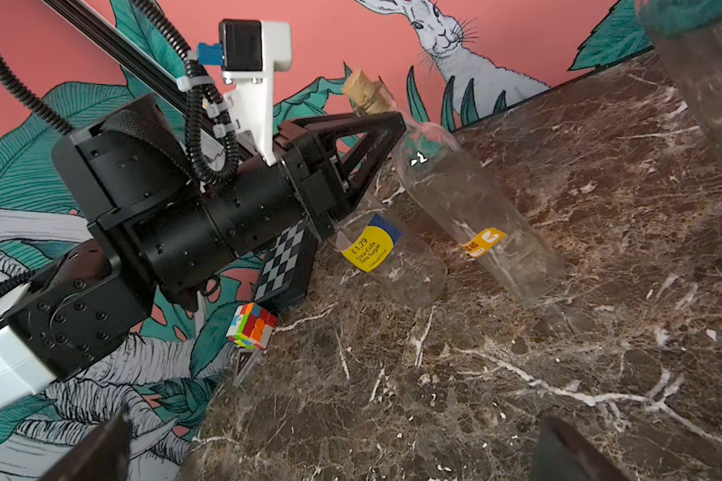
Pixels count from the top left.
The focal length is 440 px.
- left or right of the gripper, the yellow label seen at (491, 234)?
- Pretty sure it's right.
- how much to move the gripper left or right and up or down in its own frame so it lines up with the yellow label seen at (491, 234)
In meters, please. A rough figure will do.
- It's 0.14 m to the right and 0.12 m down in the gripper's frame.
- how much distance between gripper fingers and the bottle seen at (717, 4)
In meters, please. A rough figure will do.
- Around 0.29 m, I'd say.
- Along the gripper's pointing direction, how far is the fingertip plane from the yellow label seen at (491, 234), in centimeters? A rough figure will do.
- I'd say 27 cm.
